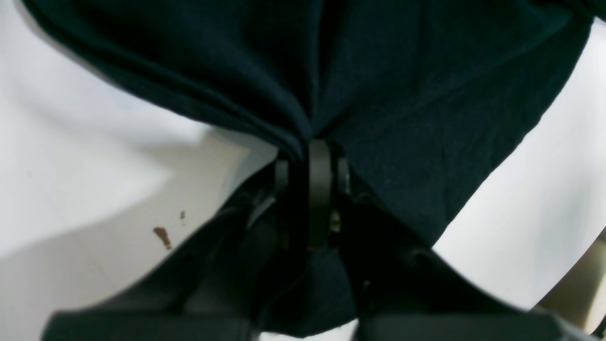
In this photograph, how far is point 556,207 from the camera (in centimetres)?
18.2

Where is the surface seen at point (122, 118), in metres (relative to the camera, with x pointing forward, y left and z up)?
(0.089, 0.065, 0.019)

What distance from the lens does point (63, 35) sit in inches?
3.16

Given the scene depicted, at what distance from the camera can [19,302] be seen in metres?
0.09

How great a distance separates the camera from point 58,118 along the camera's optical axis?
84 mm

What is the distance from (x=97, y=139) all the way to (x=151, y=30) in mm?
41

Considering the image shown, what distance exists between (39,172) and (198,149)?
50 millimetres

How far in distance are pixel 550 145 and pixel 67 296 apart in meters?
0.27

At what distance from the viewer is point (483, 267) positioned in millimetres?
171

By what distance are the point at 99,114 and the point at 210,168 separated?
0.132ft

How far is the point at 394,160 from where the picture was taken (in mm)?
131

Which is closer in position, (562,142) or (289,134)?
(289,134)

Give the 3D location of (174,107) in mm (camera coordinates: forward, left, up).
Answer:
(91, 47, 23)

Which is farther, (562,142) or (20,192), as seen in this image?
(562,142)

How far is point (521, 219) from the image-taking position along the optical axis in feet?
0.57

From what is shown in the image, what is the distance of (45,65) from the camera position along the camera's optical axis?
0.263 ft

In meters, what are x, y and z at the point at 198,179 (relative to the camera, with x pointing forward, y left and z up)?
(0.101, 0.043, -0.002)

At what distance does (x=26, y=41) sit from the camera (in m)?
0.08

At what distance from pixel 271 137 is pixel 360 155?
48mm

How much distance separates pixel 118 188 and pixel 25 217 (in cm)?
3.0

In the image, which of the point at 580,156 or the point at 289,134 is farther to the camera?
the point at 580,156
